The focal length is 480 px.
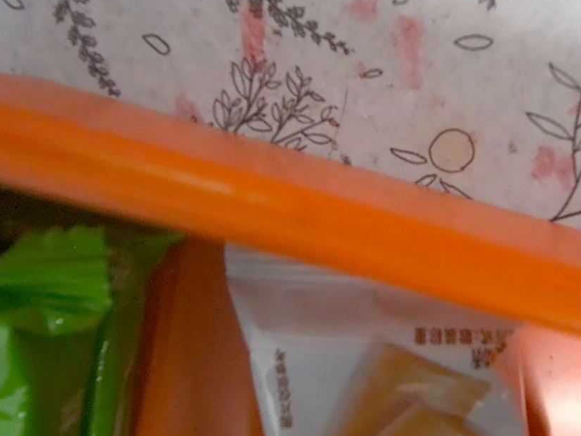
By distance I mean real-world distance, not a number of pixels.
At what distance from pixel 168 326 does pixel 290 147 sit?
4.0cm

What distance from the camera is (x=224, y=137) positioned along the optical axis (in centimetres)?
9.2

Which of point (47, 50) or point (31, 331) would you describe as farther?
point (47, 50)

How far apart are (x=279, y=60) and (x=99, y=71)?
0.033 m

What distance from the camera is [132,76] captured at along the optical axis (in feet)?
0.317

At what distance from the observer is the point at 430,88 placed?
86mm

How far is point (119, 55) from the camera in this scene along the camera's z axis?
96mm

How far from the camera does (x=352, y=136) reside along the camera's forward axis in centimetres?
9.0

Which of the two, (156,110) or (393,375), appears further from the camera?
(156,110)

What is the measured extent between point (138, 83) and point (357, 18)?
4.2 centimetres

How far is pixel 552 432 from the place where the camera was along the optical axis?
0.088m

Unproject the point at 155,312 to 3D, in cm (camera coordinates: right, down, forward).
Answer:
(-2.4, 1.7, 10.0)

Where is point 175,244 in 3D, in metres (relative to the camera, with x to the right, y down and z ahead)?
(-0.020, 0.005, 0.098)

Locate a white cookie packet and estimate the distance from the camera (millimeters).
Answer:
(392, 412), 76 millimeters

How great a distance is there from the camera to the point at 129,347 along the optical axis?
90mm

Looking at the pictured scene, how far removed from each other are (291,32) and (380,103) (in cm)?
2.0

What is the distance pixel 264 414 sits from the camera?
0.082 meters

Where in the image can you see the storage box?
(378, 220)
